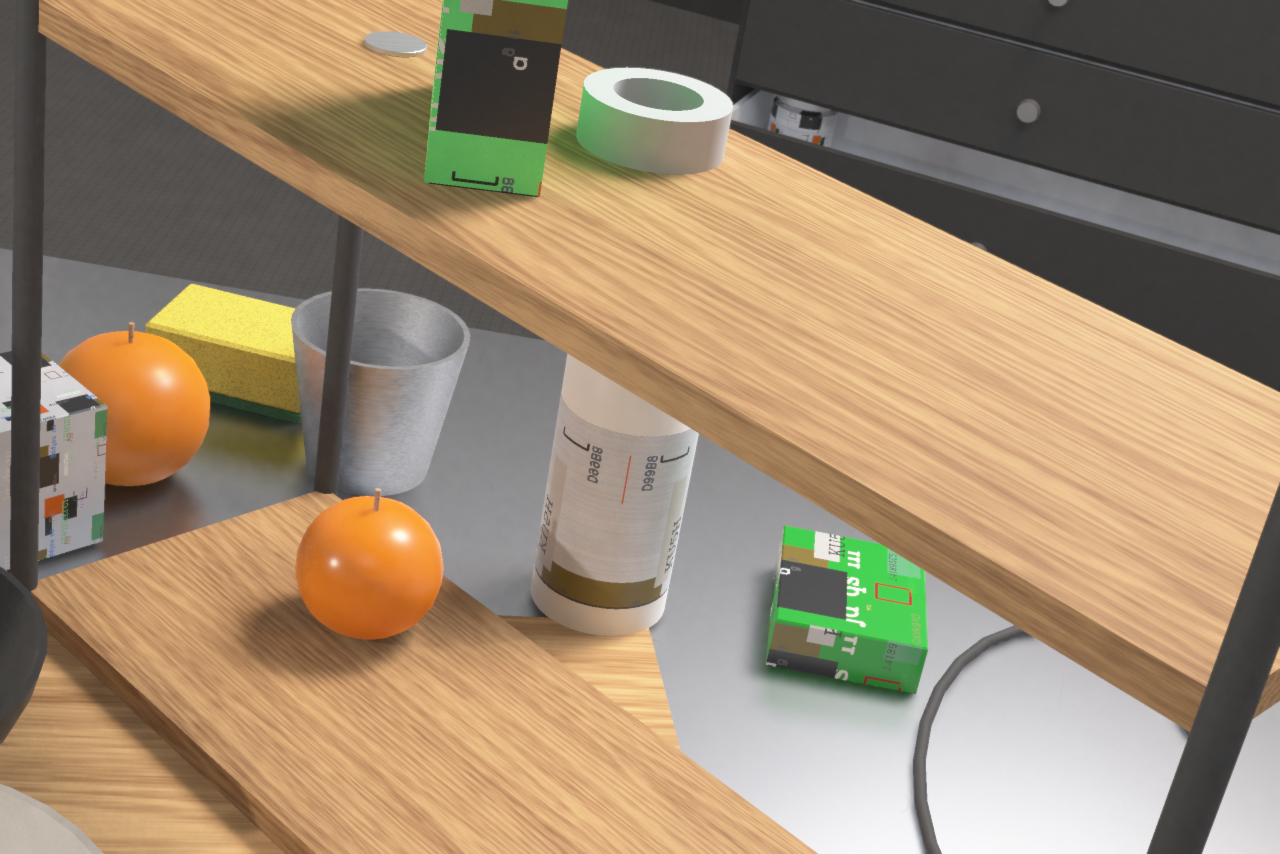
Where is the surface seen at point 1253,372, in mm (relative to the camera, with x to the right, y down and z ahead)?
(693, -62, 2240)

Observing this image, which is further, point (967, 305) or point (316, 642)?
point (316, 642)

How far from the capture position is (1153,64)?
227.4 cm

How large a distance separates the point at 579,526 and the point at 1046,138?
1.595 metres

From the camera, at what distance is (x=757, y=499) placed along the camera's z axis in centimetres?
105.5

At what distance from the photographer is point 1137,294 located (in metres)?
2.255

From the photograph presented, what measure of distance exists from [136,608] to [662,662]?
0.236m

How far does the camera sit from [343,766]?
786 mm

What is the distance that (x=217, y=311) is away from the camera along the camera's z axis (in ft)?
3.494

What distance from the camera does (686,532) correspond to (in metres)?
1.014

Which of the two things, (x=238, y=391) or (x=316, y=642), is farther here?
(x=238, y=391)

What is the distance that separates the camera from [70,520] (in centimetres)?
90.0

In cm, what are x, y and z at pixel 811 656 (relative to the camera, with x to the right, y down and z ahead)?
(7.9, 10.6, 91.4)

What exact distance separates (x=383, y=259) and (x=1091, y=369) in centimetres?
235.4

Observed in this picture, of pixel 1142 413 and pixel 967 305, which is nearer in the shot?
pixel 1142 413

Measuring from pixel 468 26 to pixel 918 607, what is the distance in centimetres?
42.9

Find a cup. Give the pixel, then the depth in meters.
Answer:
[382,396], 0.958 meters

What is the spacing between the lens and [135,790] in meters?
0.773
